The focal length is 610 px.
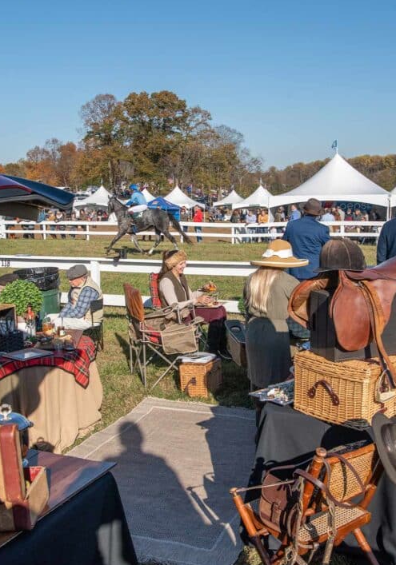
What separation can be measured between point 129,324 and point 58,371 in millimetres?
2052

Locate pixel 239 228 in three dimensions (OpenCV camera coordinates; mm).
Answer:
(1789, -2338, 26333)

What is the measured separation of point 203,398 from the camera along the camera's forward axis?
21.8 feet

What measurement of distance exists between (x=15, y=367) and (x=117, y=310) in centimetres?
611

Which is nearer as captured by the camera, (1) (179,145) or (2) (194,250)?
(2) (194,250)

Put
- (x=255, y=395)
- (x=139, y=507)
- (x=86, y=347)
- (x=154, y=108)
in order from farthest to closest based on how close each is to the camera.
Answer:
(x=154, y=108)
(x=86, y=347)
(x=139, y=507)
(x=255, y=395)

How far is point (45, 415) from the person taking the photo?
5.28 m

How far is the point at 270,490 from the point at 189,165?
57.7 metres

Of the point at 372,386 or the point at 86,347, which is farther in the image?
the point at 86,347

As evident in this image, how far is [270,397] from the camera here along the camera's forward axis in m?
3.52

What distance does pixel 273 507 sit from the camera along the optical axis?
2.90m

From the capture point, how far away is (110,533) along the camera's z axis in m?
2.87

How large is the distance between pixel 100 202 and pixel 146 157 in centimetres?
1835

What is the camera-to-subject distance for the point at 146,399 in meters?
6.61

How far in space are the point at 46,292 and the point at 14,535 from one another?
22.6 ft

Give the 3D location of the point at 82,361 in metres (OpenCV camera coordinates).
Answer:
(-1.04, 0.71, 5.46)

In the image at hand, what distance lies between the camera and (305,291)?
3.41 meters

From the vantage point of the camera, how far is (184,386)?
6.74m

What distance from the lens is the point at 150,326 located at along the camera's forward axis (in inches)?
279

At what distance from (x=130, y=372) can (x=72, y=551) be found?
16.1ft

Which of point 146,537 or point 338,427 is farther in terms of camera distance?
point 146,537

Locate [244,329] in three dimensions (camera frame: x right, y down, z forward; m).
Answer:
(0.55, 0.56, 7.23)

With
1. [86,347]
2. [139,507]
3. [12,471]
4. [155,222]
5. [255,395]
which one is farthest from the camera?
[155,222]
